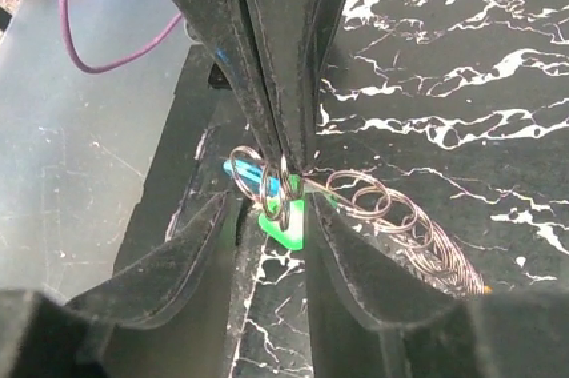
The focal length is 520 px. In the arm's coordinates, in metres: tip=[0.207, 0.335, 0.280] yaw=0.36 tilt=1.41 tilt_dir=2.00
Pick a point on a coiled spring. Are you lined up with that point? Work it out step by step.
Coiled spring: at (437, 260)
Going straight down, the gripper lands at: (426, 340)
Error right in the image ≈ 0.017 m
Error up in the image ≈ 0.053 m
Image right, in the arm's axes = (cos(yaw), sin(yaw)) = (cos(0.36), sin(0.36)) = (0.936, 0.352)
Image up, in the arm's axes = (-sin(yaw), cos(yaw)) = (-0.352, 0.936)
Move = error right * image right + error up * image up = 0.017 * (0.936, 0.352) + 0.053 * (-0.352, 0.936) = (-0.003, 0.056) m
New position = tip + move = (0.207, 0.335) + (-0.003, 0.056) = (0.204, 0.391) m
Length of the move = sqrt((-0.003)^2 + 0.056^2) = 0.056 m
Lined up (within 0.02 m)? 0.056 >= 0.02, so no
